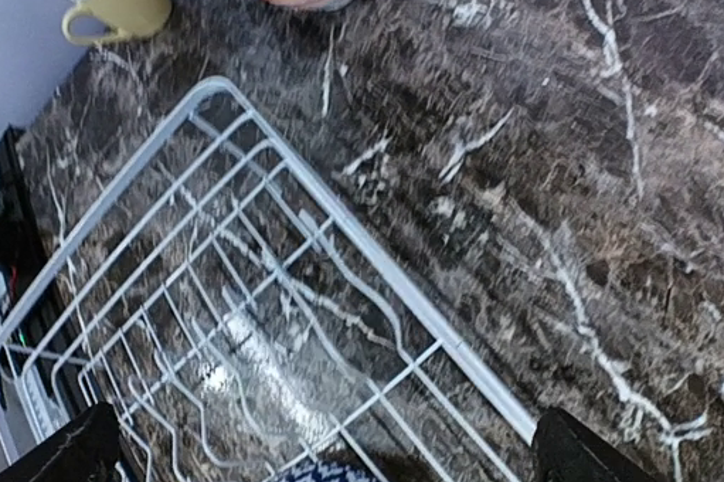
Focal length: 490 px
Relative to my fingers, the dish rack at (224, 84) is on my left.
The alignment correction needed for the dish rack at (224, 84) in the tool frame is 6.1 cm to the left and 2.7 cm up.
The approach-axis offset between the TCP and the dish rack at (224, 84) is 21.6 cm.
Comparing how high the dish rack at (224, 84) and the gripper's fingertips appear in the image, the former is higher.
